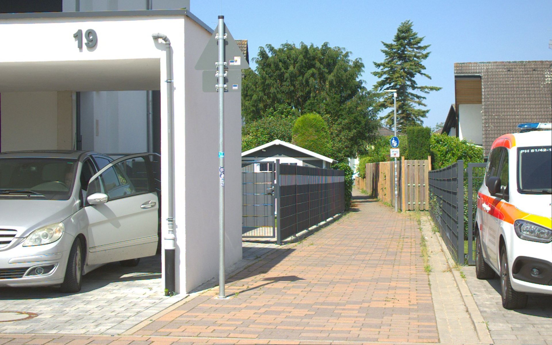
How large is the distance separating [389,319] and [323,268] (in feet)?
15.9

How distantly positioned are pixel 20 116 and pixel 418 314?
320 inches

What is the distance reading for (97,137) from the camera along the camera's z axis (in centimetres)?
1673

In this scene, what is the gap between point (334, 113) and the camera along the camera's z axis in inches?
1663

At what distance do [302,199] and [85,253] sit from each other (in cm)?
979

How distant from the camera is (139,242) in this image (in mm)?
11673

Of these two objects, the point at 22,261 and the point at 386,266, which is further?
the point at 386,266

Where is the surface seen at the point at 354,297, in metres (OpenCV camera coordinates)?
(0.88, 1.40, 10.77)

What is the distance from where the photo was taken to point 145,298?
10.4m

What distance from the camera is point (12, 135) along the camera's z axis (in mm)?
15269

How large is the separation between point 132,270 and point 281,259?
9.34 feet

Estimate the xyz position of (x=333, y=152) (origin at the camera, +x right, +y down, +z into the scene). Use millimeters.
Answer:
(2185, -616, 36532)

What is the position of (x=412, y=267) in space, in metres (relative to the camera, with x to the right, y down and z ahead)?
(2.03, 1.44, 14.51)

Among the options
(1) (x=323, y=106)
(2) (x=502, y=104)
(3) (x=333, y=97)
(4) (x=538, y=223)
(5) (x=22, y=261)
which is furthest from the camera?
(2) (x=502, y=104)

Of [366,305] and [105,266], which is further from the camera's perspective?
[105,266]

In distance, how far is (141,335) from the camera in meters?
8.09

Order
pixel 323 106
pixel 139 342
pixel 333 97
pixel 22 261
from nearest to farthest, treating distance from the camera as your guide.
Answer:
1. pixel 139 342
2. pixel 22 261
3. pixel 323 106
4. pixel 333 97

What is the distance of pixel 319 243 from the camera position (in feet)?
61.5

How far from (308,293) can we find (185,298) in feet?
4.84

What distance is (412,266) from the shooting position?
14541 mm

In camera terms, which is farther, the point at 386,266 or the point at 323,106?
the point at 323,106

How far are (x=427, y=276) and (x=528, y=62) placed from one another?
49.8 metres

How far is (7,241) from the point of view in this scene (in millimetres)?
10091
